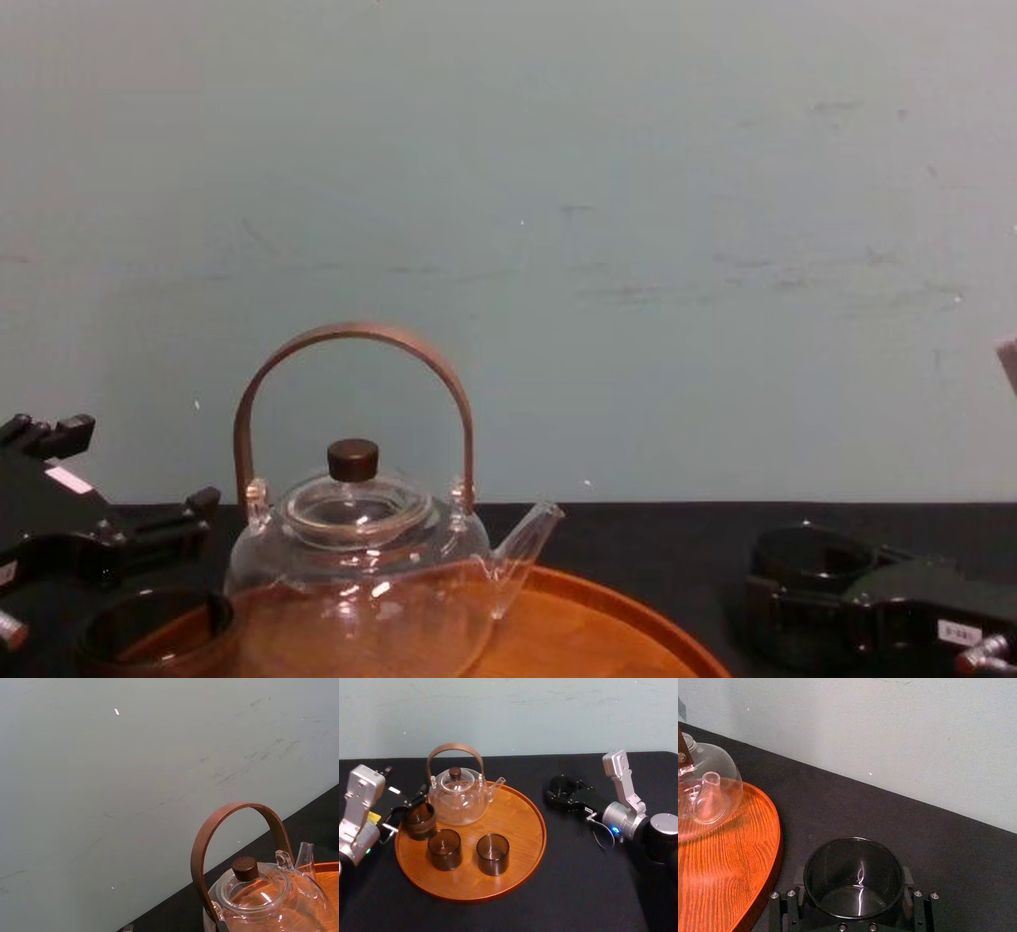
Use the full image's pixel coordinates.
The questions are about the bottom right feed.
| camera range to the point at <812, 907> | 15.4 cm. |
| depth to the point at <923, 736> | 30.4 cm. |
| distance the point at <710, 847> to the point at <812, 907> | 17.5 cm. |
| depth at the point at <710, 847> | 26.6 cm. |
| the point at <796, 794> to the point at <836, 931> depth separation | 24.7 cm. |
| the point at <836, 931> to the point at <937, 808> straight line | 25.3 cm. |
| the point at <937, 808> camera distance | 32.8 cm. |
